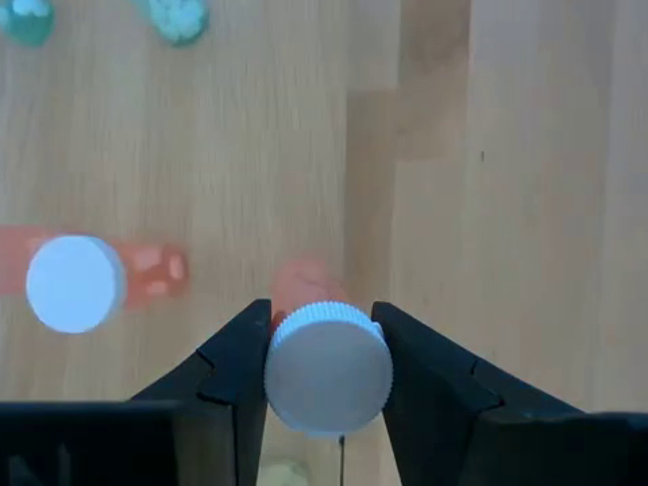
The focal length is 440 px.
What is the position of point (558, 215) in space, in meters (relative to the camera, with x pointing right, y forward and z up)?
(0.160, 0.314, 0.019)

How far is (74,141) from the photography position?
0.585 feet

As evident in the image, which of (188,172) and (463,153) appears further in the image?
(463,153)

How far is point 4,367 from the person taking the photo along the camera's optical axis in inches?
6.83

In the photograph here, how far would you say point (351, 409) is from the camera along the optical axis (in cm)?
8.3

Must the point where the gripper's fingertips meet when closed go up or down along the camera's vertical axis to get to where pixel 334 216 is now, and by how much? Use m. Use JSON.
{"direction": "up", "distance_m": 0.031}

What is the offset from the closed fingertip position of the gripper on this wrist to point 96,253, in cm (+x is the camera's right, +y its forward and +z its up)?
(-6.4, 0.8, 1.7)

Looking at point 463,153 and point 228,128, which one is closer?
point 228,128

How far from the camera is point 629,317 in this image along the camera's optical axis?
30.9cm

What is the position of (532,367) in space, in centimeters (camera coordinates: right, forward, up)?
(14.1, 30.9, -8.5)

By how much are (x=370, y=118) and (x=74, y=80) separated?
200 millimetres

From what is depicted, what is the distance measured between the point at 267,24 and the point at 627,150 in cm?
26.6

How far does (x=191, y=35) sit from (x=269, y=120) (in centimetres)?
4.9

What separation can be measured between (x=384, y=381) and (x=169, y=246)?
0.12 meters

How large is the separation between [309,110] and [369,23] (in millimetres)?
185

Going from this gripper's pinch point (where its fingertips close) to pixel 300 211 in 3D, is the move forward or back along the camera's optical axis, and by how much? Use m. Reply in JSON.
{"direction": "forward", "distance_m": 0.066}

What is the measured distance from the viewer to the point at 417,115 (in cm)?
32.0

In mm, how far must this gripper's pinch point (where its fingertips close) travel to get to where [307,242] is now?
68

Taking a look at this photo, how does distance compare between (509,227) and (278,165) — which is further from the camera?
(509,227)

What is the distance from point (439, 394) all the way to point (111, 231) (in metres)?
0.15

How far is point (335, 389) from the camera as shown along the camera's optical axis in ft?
0.27

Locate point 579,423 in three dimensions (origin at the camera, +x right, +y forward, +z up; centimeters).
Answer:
(2.4, 4.3, -1.7)

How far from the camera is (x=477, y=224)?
0.32 metres

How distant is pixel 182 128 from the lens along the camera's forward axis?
0.18m

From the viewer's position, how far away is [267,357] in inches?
3.20
